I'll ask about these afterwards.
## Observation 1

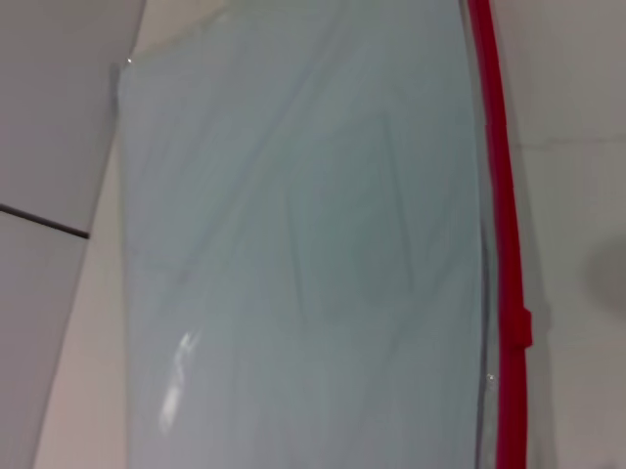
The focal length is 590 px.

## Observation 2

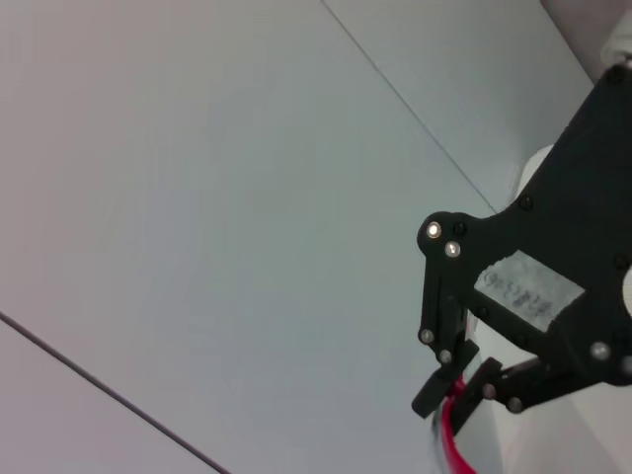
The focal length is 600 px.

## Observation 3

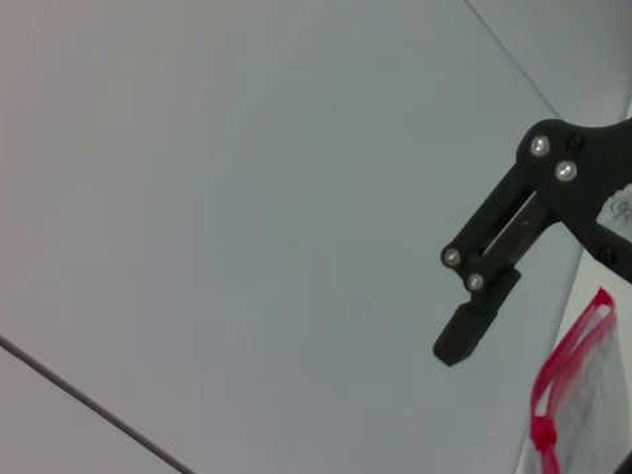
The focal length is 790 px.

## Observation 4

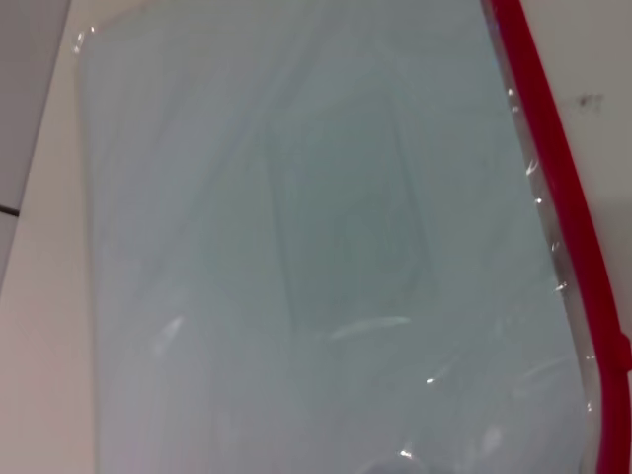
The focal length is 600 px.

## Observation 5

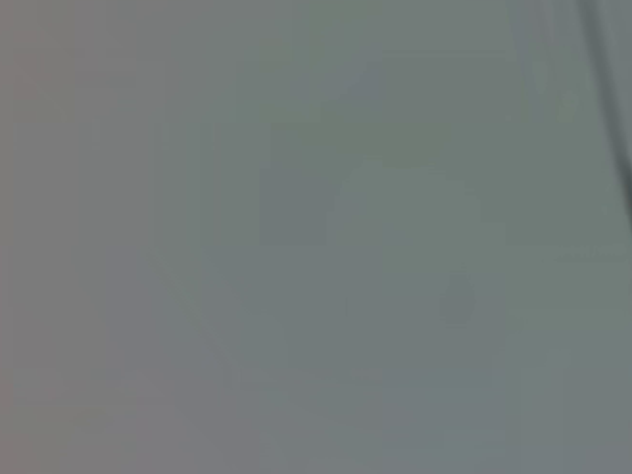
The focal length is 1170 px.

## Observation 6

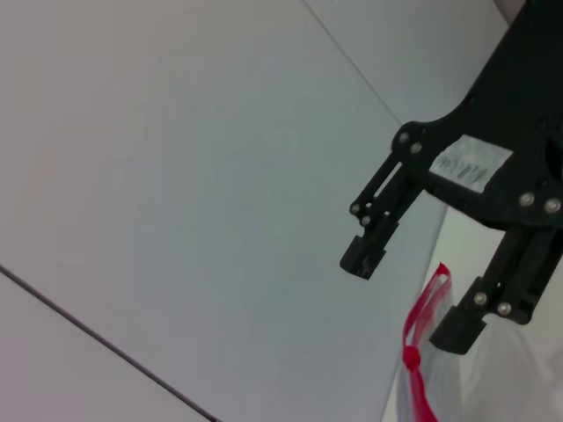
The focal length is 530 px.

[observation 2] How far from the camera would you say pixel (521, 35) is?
75.8 cm.
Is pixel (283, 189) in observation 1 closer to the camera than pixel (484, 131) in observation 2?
Yes.
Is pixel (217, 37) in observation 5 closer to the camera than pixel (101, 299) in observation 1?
Yes.
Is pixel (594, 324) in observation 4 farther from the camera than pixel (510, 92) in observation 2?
No.
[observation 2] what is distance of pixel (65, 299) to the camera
35.1 cm.
